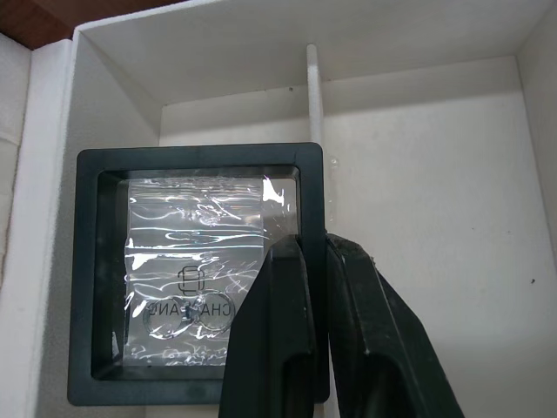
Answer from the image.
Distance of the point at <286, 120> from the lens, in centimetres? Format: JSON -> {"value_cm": 14.3}
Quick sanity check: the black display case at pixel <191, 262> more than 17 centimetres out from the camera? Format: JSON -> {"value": false}
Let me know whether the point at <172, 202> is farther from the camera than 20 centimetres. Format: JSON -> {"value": false}
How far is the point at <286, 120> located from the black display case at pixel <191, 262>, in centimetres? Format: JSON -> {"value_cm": 7.5}
